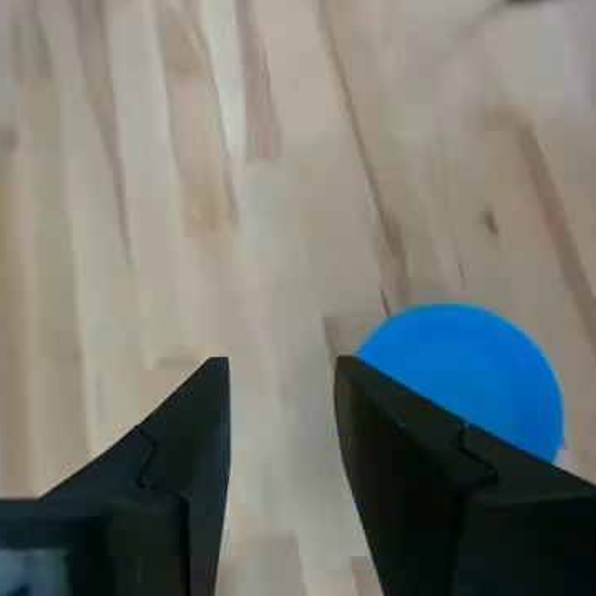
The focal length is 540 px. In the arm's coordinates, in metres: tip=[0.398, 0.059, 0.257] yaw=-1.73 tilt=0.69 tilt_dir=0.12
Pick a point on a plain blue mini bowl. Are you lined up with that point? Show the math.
Plain blue mini bowl: pixel (454, 352)
Spot straight below the gripper: (350, 440)
Offset right in the image ≈ 0.070 m
Offset up in the image ≈ 0.055 m
Image right, in the arm's axes = (cos(yaw), sin(yaw)) = (cos(-1.73), sin(-1.73)) = (-0.159, -0.987)
Image up, in the arm's axes = (-sin(yaw), cos(yaw)) = (0.987, -0.159)
Move = offset right · image right + offset up · image up = 0.070 · (-0.159, -0.987) + 0.055 · (0.987, -0.159) = (0.043, -0.078) m
New position = tip + move = (0.398, 0.059) + (0.043, -0.078) = (0.441, -0.019) m
Length of the move = √(0.043² + (-0.078)²) = 0.089 m
Lined up (within 0.02 m)? 0.089 ≥ 0.02, so no
